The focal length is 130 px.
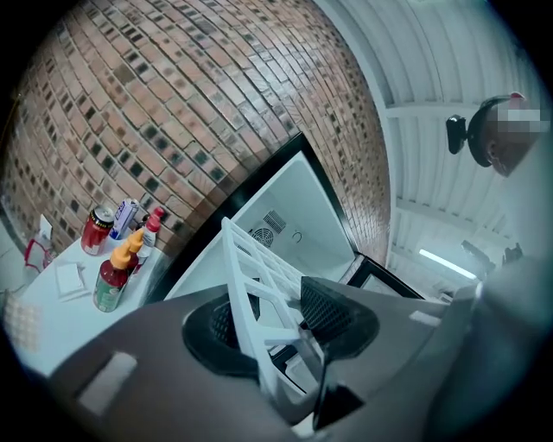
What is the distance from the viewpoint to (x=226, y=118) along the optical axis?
1.233ft

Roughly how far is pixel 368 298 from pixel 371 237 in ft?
5.819

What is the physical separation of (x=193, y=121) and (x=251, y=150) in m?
0.230

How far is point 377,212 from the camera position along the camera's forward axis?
4.211ft

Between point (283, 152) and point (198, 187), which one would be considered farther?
point (198, 187)

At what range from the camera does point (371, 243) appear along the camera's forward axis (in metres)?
1.511

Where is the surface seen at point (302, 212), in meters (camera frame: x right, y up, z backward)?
(0.070, 0.016, -0.364)

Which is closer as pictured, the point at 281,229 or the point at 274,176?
the point at 274,176

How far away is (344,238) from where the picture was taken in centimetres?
31.2

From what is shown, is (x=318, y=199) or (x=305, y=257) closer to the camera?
(x=318, y=199)

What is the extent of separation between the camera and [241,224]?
0.384 metres

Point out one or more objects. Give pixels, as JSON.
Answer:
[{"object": "shelf", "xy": [250, 285]}, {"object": "low white table", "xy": [60, 293]}, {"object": "red can", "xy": [96, 229]}]

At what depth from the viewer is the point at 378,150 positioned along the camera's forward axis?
37.03 inches

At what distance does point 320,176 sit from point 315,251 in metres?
0.333

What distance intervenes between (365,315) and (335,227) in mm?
271

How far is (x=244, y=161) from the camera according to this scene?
1.501ft

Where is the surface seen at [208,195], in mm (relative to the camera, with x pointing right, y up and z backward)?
(-249, 82, -433)

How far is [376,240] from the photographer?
1588 mm
